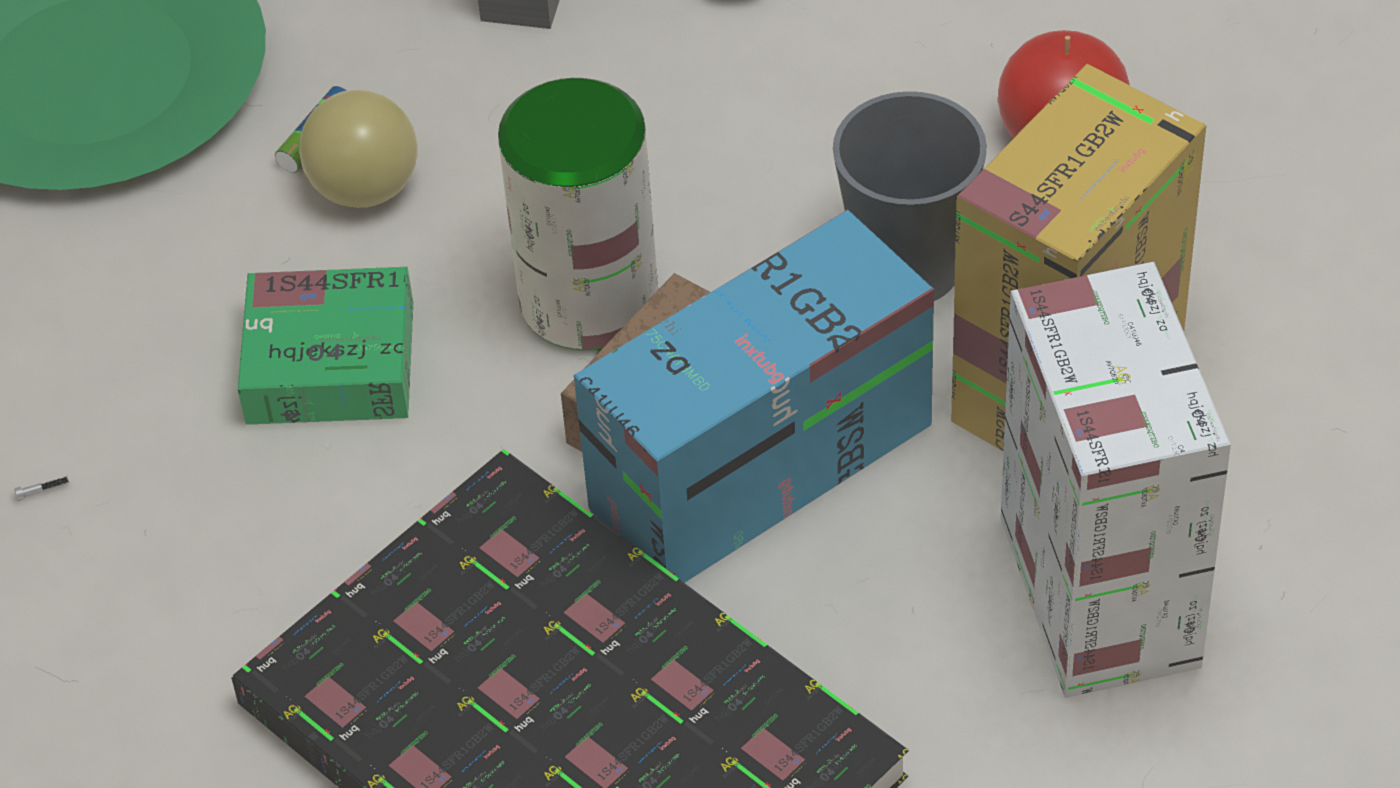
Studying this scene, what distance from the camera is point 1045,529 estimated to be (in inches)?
56.08

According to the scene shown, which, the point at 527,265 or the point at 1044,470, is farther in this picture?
the point at 527,265

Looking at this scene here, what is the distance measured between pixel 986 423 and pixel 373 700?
1.004 ft

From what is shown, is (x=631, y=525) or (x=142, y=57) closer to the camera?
(x=631, y=525)

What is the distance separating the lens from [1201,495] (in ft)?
4.473

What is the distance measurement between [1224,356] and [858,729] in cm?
27.7

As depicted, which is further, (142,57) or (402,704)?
(142,57)

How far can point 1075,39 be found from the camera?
162.3 cm

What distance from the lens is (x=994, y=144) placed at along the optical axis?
65.39 inches

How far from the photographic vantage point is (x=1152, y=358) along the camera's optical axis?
136.9cm

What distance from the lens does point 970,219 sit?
1438mm

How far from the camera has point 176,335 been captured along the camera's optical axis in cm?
160.6

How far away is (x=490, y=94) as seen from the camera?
1.696 metres

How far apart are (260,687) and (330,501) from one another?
0.388 ft

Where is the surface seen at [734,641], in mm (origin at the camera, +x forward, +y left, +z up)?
(1457, -15, -106)

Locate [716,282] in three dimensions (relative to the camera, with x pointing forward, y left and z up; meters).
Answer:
(1.613, -0.008, 0.053)

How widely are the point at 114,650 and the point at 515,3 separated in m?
0.413
